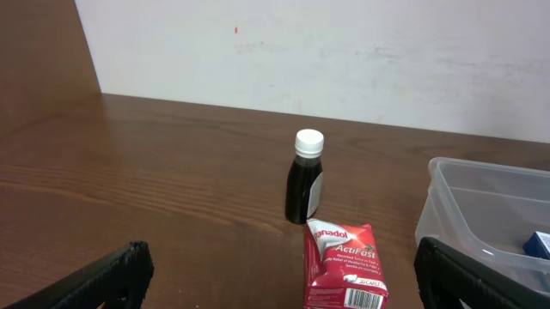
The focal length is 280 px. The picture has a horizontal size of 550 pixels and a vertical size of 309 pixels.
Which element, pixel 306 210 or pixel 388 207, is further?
pixel 388 207

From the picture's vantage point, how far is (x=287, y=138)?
52.7 centimetres

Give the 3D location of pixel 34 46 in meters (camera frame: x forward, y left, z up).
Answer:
(0.531, 0.466, 0.209)

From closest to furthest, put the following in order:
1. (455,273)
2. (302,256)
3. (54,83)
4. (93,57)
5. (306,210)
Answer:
(455,273)
(302,256)
(306,210)
(54,83)
(93,57)

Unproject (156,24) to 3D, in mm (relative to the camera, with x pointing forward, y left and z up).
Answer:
(585, 254, 276)

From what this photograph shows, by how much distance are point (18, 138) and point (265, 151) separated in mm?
439

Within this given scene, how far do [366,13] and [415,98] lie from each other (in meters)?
0.19

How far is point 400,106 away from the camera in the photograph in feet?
1.88

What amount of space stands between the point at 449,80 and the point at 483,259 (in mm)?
436

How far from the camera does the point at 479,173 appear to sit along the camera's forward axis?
289mm

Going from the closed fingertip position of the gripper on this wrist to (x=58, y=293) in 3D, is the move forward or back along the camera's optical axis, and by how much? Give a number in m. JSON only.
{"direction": "back", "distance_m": 0.036}

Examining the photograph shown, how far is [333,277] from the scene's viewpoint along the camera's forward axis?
0.781 feet

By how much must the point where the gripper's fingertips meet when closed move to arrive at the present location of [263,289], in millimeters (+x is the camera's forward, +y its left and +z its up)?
(170, 12, -95)

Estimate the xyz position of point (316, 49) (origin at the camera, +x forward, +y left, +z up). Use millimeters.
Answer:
(548, -78, 208)

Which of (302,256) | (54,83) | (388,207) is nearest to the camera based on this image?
(302,256)

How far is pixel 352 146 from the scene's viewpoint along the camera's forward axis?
20.13 inches

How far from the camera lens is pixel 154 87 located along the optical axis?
26.20 inches

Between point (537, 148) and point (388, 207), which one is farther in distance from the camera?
point (537, 148)

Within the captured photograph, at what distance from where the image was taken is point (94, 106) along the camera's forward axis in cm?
62.4

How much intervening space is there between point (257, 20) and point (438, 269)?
0.55 m

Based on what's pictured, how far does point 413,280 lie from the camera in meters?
0.28

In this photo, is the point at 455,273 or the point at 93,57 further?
the point at 93,57

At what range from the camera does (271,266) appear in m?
0.29

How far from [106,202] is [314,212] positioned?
268 mm

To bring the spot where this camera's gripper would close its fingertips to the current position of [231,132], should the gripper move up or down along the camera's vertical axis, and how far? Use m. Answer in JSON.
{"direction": "up", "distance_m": 0.077}

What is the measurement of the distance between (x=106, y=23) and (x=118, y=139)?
0.977ft

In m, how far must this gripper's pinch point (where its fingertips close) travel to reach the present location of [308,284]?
0.17
